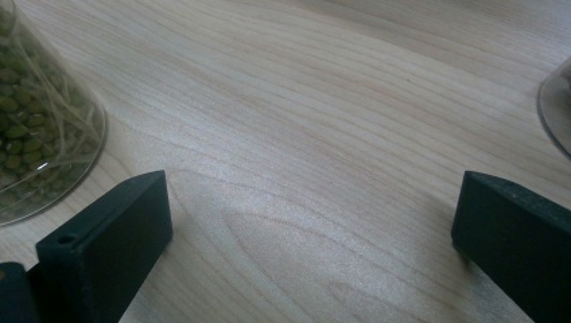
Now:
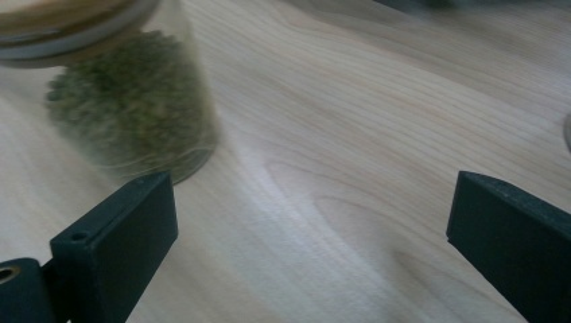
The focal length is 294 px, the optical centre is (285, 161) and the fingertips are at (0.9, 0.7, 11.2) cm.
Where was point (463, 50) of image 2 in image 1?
[419, 10]
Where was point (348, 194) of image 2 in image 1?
[271, 207]
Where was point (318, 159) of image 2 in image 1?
[234, 163]
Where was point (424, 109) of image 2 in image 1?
[372, 88]
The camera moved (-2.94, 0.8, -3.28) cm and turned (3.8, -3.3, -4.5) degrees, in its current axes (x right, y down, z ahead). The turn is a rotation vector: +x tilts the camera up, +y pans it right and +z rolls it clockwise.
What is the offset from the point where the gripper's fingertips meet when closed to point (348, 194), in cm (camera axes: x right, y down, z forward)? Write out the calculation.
Same point in image 1: (271, 207)
Lens distortion: small
Corrected for the turn = (271, 207) rotated by (-3.8, 3.3, 4.5) degrees = (283, 227)
Disparity in x = 283 - 348 = -65 px
Pixels from centre = 283 - 285 = -2 px
Depth = (focal length * move right - pixels from centre * move ahead) / disparity = (294 * (-2.94) - (-2) * (-3.28)) / (-65) = (-864.36 - 6.56) / (-65) = -870.92 / (-65) = 13.4 cm
Right of the camera = (x - centre x) * depth / focal length = (348 - 285) * 13.4 / 294 = 2.9 cm
Down from the camera = (y - centre y) * depth / focal length = (194 - 161) * 13.4 / 294 = 1.5 cm
From the fingertips = (right, down, depth) - fingertips = (2.9, 1.5, 13.4) - (0.9, 0.7, 11.2) = (2.0, 0.8, 2.2) cm
Between the fingers? no
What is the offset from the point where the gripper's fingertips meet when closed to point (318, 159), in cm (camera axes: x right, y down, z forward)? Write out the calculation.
Same point in image 1: (234, 163)
Lens distortion: small
Corrected for the turn = (234, 163) rotated by (-3.8, 3.3, 4.5) degrees = (250, 179)
Disparity in x = 250 - 318 = -68 px
Pixels from centre = 250 - 285 = -35 px
Depth = (focal length * move right - pixels from centre * move ahead) / disparity = (294 * (-2.94) - (-35) * (-3.28)) / (-68) = (-864.36 - 114.8) / (-68) = -979.16 / (-68) = 14.4 cm
Right of the camera = (x - centre x) * depth / focal length = (318 - 285) * 14.4 / 294 = 1.6 cm
Down from the camera = (y - centre y) * depth / focal length = (159 - 161) * 14.4 / 294 = -0.1 cm
From the fingertips = (right, down, depth) - fingertips = (1.6, -0.1, 14.4) - (0.9, 0.7, 11.2) = (0.7, -0.8, 3.2) cm
Between the fingers? no
